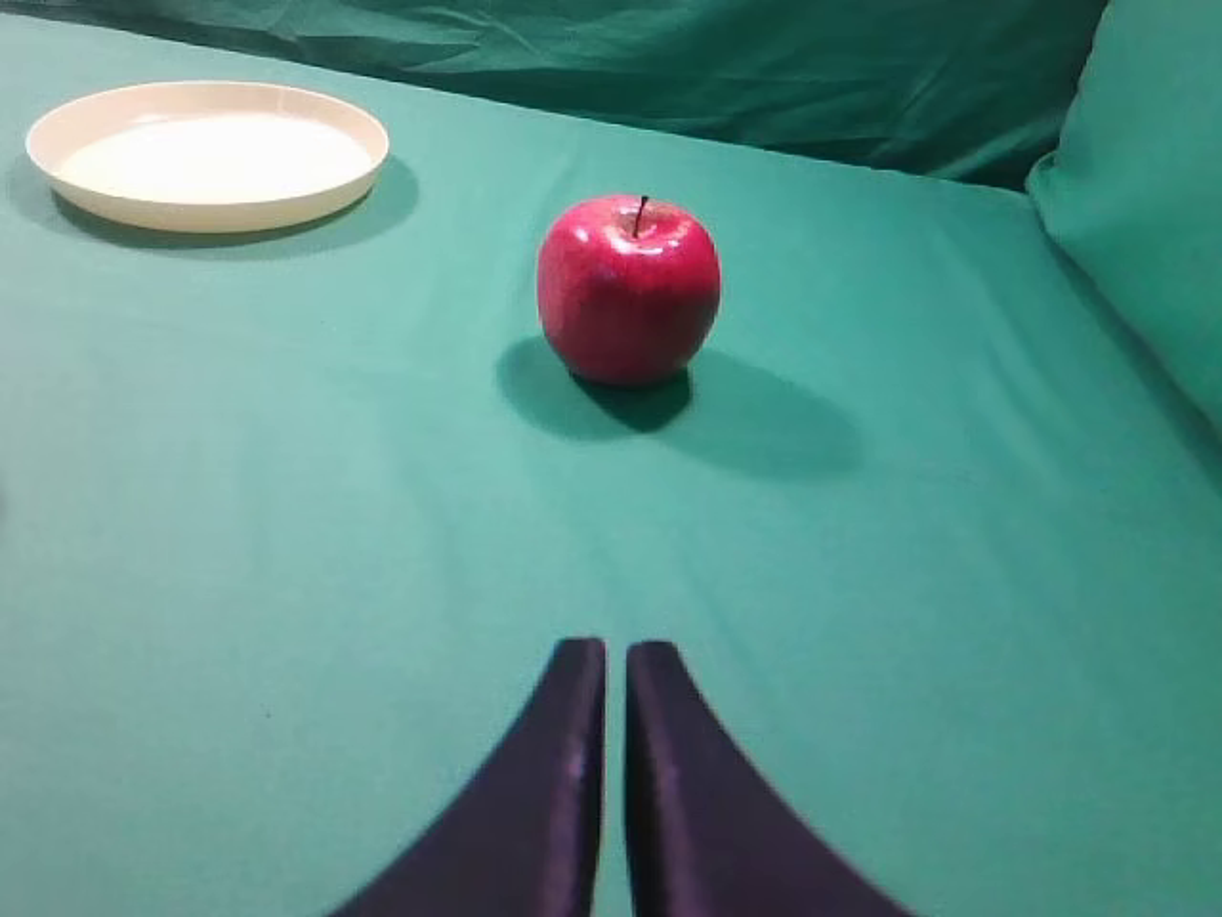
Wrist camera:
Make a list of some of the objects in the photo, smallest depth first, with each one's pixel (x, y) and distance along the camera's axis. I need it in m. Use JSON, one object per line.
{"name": "red apple", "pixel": [629, 287], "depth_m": 0.371}
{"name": "beige plate", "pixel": [199, 157], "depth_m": 0.550}

